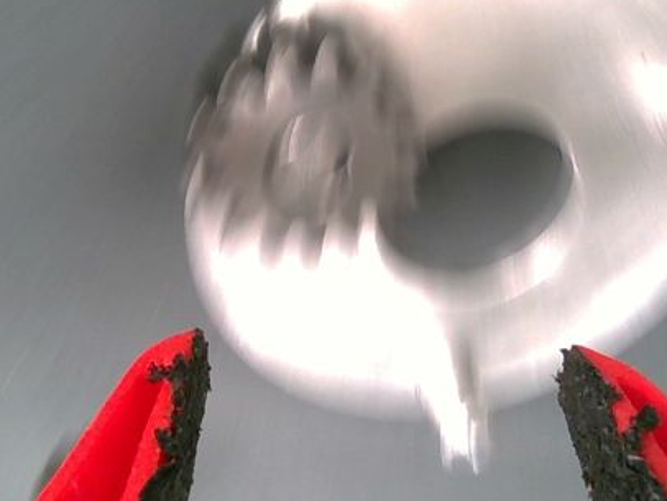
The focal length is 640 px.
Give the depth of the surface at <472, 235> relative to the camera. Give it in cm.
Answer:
16.1 centimeters
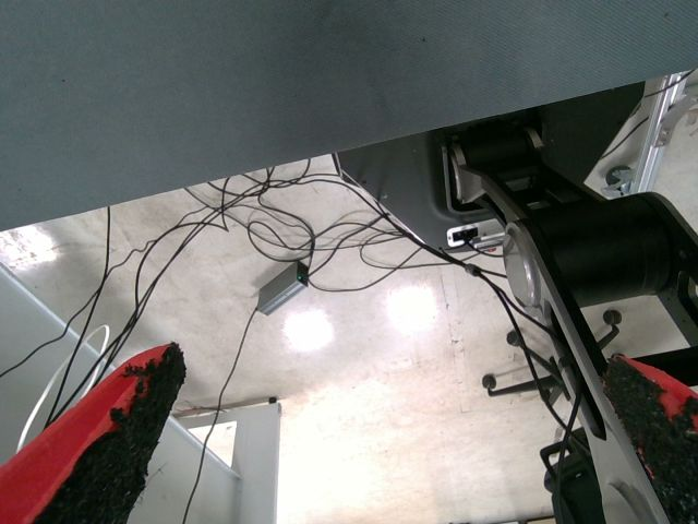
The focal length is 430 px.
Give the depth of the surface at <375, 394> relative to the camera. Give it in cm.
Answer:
211.0 centimeters
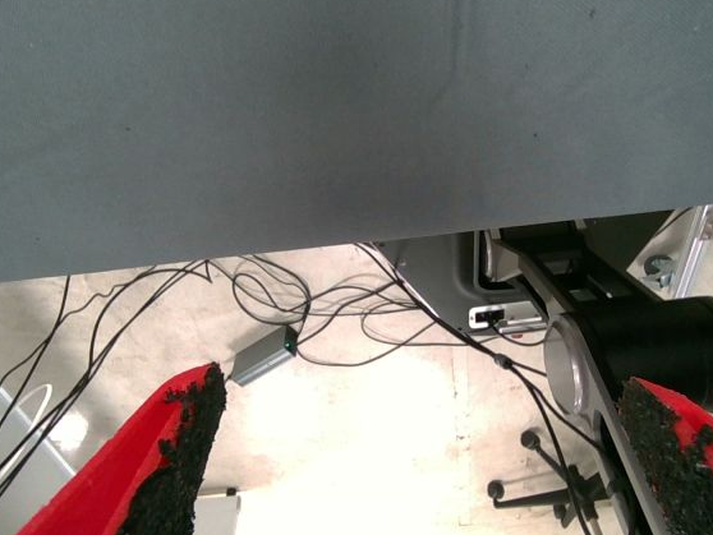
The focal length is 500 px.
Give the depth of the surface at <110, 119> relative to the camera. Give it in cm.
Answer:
18.9 centimeters
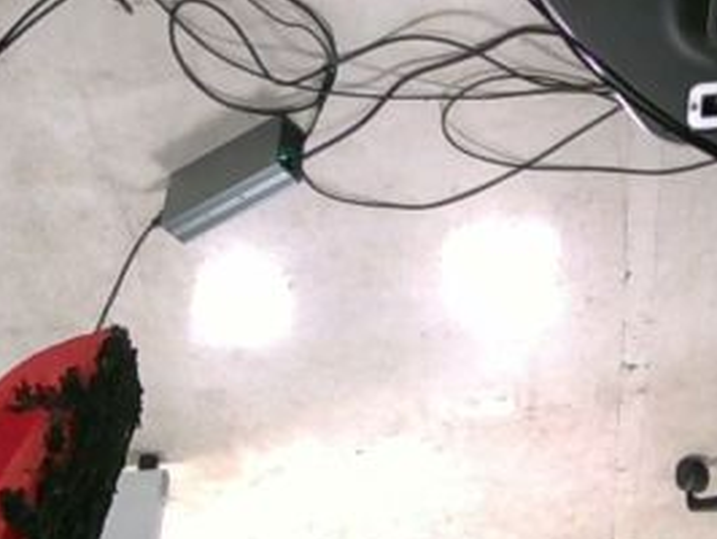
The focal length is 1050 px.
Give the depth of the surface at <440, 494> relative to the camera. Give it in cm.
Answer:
220.1 centimeters
